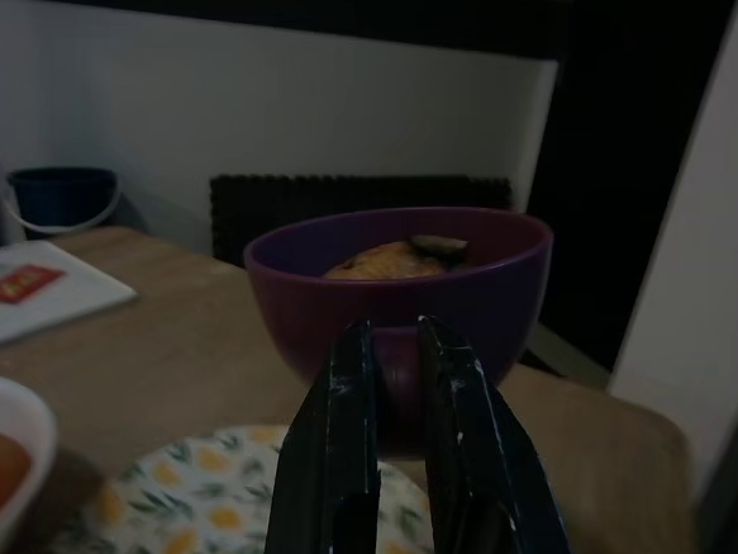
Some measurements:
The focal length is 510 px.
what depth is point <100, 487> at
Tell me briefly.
The estimated depth of point <100, 487> from the camera is 253 mm.

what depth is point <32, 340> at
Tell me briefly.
The estimated depth of point <32, 340> from the camera is 397 mm.

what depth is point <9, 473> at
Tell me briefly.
The estimated depth of point <9, 473> from the camera is 218 mm.

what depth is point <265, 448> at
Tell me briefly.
The estimated depth of point <265, 448> from the camera is 279 mm.

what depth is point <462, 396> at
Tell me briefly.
The estimated depth of point <462, 396> from the camera is 77 mm.

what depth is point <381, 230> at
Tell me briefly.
The estimated depth of point <381, 230> from the camera is 224 mm.

